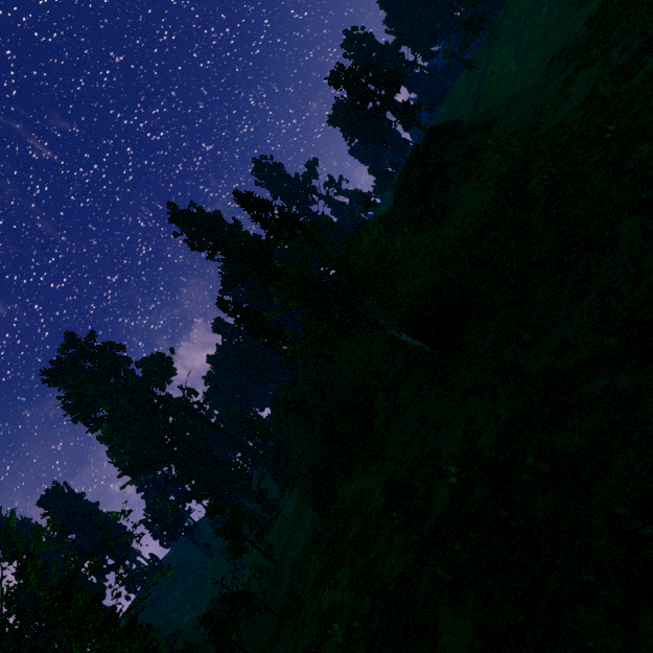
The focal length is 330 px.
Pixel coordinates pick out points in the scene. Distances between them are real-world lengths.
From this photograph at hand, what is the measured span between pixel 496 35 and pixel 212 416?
8866cm

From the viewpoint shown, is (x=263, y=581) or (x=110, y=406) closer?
(x=263, y=581)

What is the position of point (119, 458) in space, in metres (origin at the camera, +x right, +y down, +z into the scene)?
(-46.85, 29.86, 75.06)

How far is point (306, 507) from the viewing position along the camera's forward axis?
4274 cm

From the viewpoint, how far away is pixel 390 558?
1204 centimetres

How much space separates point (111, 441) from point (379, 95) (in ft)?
287

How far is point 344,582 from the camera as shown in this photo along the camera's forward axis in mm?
15661

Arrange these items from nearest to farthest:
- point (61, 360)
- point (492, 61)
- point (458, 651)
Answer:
point (458, 651), point (492, 61), point (61, 360)

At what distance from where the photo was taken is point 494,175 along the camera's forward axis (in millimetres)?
24492

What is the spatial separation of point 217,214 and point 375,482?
62.7 metres

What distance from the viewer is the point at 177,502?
74.1 metres

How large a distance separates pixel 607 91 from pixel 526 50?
116 feet

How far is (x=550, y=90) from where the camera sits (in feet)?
78.3

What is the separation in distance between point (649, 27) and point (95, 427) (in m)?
102

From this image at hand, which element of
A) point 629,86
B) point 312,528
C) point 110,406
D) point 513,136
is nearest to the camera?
point 629,86

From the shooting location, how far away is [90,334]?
7805cm

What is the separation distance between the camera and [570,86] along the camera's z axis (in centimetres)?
2132

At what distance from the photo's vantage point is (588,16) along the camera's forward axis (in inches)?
1032

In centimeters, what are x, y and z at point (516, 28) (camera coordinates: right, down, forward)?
(2557, -4008, 4557)

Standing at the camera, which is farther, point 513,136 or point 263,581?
point 263,581

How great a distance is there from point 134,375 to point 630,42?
8555 centimetres

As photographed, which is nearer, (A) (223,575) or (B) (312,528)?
(B) (312,528)

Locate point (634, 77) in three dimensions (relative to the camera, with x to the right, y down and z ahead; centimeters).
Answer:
(1318, -1062, 1447)
